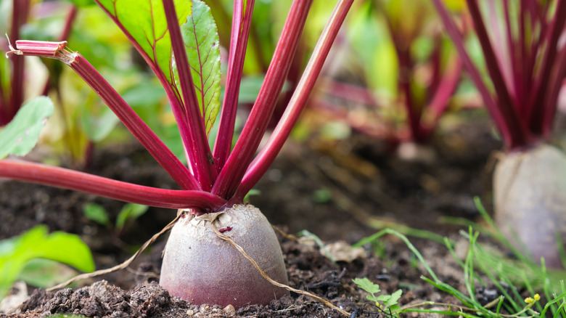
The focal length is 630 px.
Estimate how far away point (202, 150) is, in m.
0.342
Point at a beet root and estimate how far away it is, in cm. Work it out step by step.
Position in the image: (222, 261)
Endpoints: (162, 261), (281, 258)
Size in the image = sqrt((281 - 162)^2 + (261 - 258)^2) = 119 px
Physical size: about 6.5 cm
Distance from the camera = focal length * physical size / size in the image = 630 * 6.5 / 119 = 34.4 cm
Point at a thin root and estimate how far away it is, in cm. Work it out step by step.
Position in the image: (120, 265)
Endpoints: (46, 290), (180, 215)
Size in the image = sqrt((180 - 46)^2 + (290 - 215)^2) = 154 px
Physical size: about 8.8 cm
Distance from the camera = focal length * physical size / size in the image = 630 * 8.8 / 154 = 36.0 cm
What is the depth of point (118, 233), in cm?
53.6
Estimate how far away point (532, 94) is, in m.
0.543
